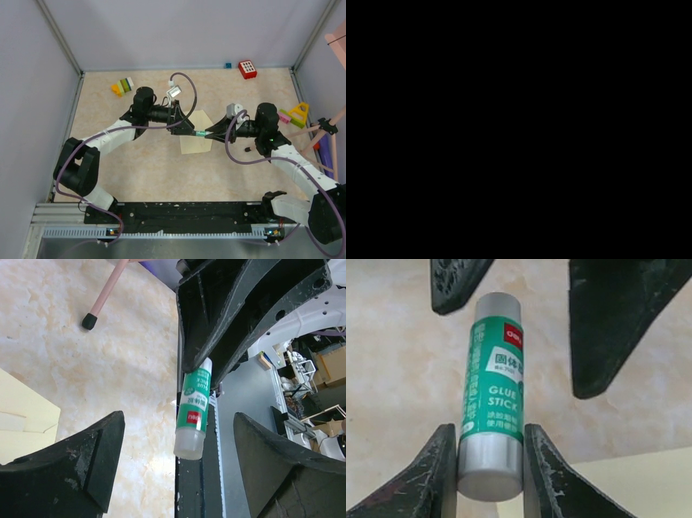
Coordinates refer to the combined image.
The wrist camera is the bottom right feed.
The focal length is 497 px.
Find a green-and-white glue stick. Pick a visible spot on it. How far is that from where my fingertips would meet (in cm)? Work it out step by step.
Where the fingertips would meet: at (493, 437), depth ≈ 14.9 cm
Green-and-white glue stick: at (493, 377), depth ≈ 15.2 cm
Forward = object depth - fingertip depth = 15.2 - 14.9 = 0.3 cm
Right of the fingertips ≈ 0.0 cm
Down from the fingertips ≈ -1.8 cm
Total distance = sqrt(forward^2 + right^2 + down^2) = sqrt(0.3^2 + 0.0^2 + (-1.8)^2) = 1.8 cm
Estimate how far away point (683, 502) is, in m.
0.376
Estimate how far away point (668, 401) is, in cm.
43.2
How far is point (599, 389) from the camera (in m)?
0.196
